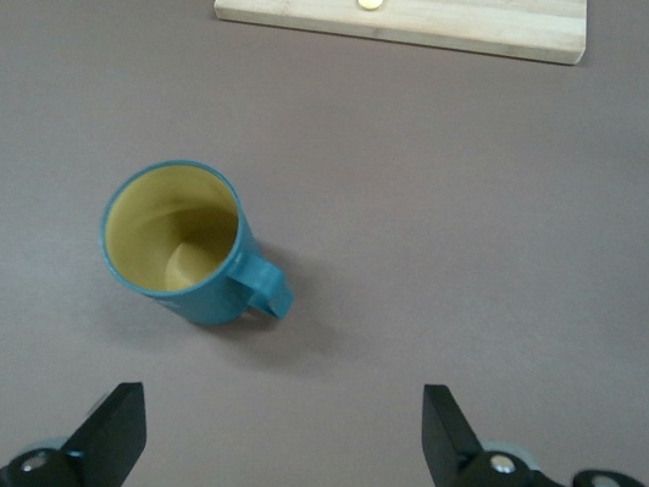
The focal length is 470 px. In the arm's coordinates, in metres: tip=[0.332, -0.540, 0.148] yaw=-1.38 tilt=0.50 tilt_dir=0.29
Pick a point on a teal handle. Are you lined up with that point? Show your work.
Teal handle: pixel (254, 271)
Where the gripper would land: (313, 424)
Offset right in the picture ≈ -0.027 m
Offset up in the picture ≈ 0.078 m
Picture right, in the arm's axes = (cos(yaw), sin(yaw)) = (cos(-1.38), sin(-1.38)) = (0.190, -0.982)
Picture up, in the arm's axes = (-sin(yaw), cos(yaw)) = (0.982, 0.190)
Move = offset right · picture right + offset up · picture up = -0.027 · (0.190, -0.982) + 0.078 · (0.982, 0.190) = (0.071, 0.041) m
New position = tip + move = (0.332, -0.540) + (0.071, 0.041) = (0.403, -0.499) m
Length of the move = √(0.071² + 0.041²) = 0.082 m
Lined up (within 0.02 m)? 0.082 ≥ 0.02, so no
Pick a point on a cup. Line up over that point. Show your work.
Cup: pixel (178, 243)
Where the gripper would land: (313, 424)
Offset right in the picture ≈ -0.095 m
Offset up in the picture ≈ 0.123 m
Picture right, in the arm's axes = (cos(yaw), sin(yaw)) = (cos(-1.38), sin(-1.38)) = (0.190, -0.982)
Picture up, in the arm's axes = (-sin(yaw), cos(yaw)) = (0.982, 0.190)
Move = offset right · picture right + offset up · picture up = -0.095 · (0.190, -0.982) + 0.123 · (0.982, 0.190) = (0.103, 0.117) m
New position = tip + move = (0.332, -0.540) + (0.103, 0.117) = (0.435, -0.423) m
Length of the move = √(0.103² + 0.117²) = 0.156 m
Lined up before the move (within 0.02 m)? 0.156 ≥ 0.02, so no
